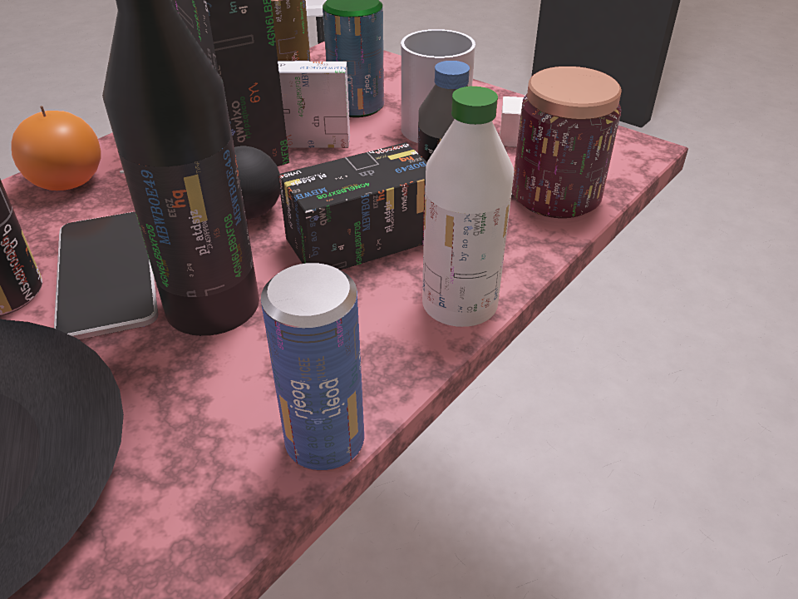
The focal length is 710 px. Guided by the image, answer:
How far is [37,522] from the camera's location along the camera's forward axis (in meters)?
0.420

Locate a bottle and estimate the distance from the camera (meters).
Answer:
[466, 214], 0.495 meters

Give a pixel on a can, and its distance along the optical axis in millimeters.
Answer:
(359, 49), 780 millimeters

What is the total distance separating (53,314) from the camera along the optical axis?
576 mm

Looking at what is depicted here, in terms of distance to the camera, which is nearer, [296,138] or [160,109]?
[160,109]

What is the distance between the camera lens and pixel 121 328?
1.830ft

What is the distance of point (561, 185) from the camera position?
649 millimetres

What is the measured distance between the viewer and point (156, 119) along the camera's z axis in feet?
1.435

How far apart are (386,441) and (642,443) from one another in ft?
3.428

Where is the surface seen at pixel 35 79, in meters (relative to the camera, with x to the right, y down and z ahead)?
(-1.354, -0.818, 2.660)

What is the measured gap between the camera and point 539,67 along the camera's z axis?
2491 mm

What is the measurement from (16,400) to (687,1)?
3.544 metres

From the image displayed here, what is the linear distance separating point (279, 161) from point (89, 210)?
0.193 meters

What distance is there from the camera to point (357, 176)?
605mm

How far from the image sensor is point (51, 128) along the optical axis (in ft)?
2.194

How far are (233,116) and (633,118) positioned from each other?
196.2cm

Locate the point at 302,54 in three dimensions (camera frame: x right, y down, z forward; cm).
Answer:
(-11.9, -30.4, 88.7)

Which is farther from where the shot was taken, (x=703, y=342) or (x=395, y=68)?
(x=703, y=342)

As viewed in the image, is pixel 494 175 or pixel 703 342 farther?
pixel 703 342
